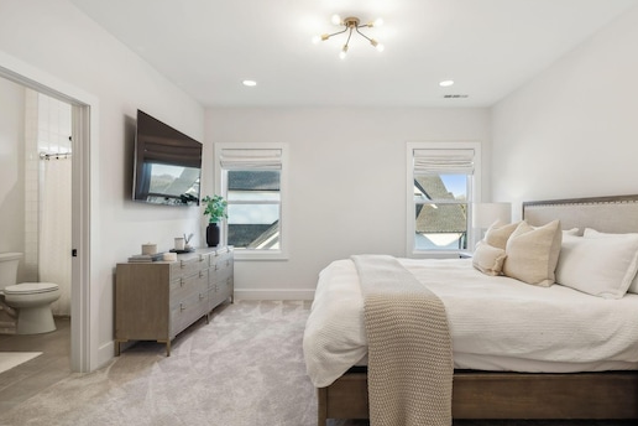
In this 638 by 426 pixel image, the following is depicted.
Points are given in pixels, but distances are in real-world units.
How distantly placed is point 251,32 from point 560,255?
113 inches

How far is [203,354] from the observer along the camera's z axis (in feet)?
9.57

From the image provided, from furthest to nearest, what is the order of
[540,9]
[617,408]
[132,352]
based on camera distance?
[132,352]
[540,9]
[617,408]

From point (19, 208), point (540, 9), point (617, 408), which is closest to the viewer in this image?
point (617, 408)

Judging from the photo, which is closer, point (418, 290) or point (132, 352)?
point (418, 290)

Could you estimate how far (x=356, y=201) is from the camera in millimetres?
4690

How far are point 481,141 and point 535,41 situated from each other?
1.87 m

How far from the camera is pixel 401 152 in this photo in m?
4.67

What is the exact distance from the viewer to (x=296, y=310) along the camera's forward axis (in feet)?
13.7

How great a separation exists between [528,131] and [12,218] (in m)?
5.67

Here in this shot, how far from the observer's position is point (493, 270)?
270 cm

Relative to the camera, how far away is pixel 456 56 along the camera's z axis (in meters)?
3.17

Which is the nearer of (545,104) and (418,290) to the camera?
(418,290)

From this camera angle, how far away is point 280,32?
2836 millimetres

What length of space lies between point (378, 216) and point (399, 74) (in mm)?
1813

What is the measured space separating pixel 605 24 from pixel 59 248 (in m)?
5.43

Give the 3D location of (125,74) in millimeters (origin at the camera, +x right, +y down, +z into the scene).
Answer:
(-1665, -1191, 3133)

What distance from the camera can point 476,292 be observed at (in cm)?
203

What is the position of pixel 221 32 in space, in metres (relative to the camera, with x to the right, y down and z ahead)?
(-0.77, -1.44, 2.86)

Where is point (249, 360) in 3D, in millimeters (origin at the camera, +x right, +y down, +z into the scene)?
(-542, 1163, 2768)

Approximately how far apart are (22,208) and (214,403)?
3401 millimetres

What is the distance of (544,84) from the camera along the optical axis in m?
3.39

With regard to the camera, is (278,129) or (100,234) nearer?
(100,234)
